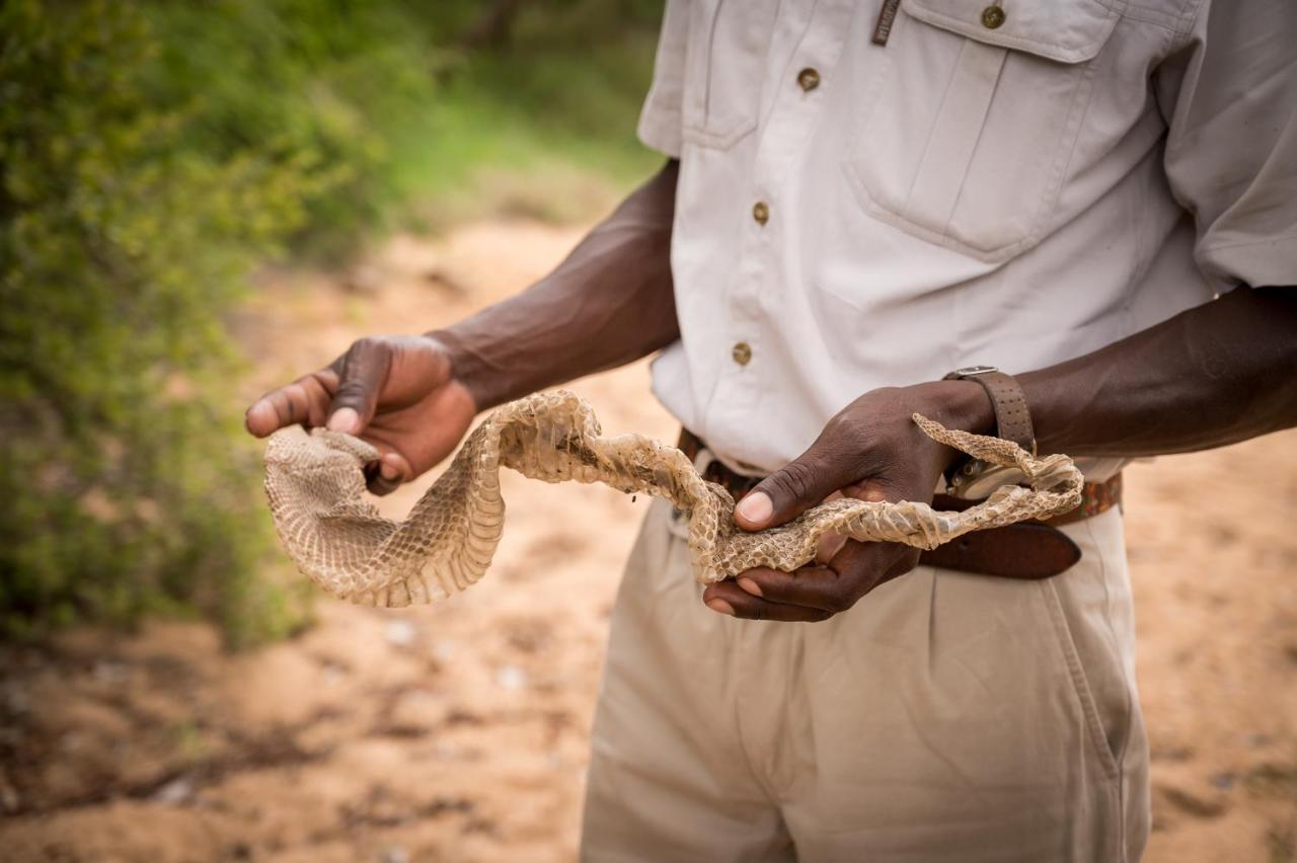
**Question:** How much is the distance from the leather belt seen at [973, 546] to the shed snake skin seen at [584, 455]?
**Answer:** 10.3 inches

**Question:** How much is the distance from the wristwatch seen at [1006, 429] to the khaki trousers seen at [873, 719]?
**Answer:** 9.1 inches

**Question:** How wide does the hand have to open to take the leather belt seen at [973, 546]?
**Answer:** 1.7 inches

